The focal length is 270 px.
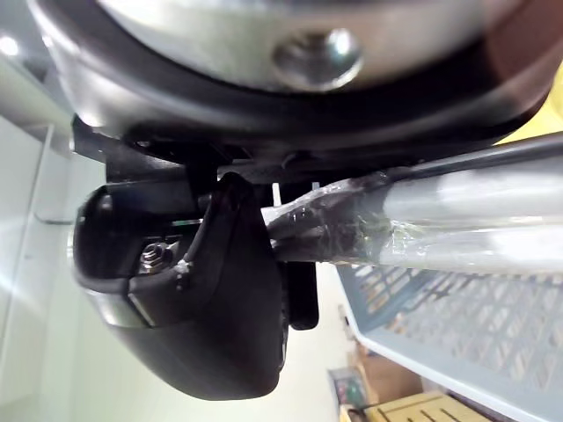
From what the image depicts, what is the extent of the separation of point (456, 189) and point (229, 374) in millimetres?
71

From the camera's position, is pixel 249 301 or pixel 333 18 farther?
pixel 249 301

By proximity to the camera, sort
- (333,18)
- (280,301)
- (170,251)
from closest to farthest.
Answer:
(333,18)
(170,251)
(280,301)

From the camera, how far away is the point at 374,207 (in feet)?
0.228

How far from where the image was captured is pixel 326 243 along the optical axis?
0.263 feet

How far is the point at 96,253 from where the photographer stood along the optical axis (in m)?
0.060

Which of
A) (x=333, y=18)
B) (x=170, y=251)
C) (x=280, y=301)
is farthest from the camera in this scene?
(x=280, y=301)

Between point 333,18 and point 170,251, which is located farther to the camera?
point 170,251

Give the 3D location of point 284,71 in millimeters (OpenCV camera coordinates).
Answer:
(0, -25, 47)

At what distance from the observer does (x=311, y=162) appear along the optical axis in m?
0.068

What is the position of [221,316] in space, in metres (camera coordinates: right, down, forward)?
(-0.015, 0.023, 0.059)

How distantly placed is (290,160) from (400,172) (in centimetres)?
2.8

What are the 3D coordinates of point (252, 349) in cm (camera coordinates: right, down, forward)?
(-0.9, 3.6, 7.1)

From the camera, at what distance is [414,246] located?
0.066m

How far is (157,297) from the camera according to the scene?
5.0 cm

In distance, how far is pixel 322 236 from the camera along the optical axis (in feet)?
0.264

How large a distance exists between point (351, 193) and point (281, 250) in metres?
0.030

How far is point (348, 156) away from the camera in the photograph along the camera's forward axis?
6.4cm

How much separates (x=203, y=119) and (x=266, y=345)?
63 millimetres

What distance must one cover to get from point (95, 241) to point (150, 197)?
0.63 inches

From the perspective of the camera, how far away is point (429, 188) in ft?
0.197

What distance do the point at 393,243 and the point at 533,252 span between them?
0.088ft
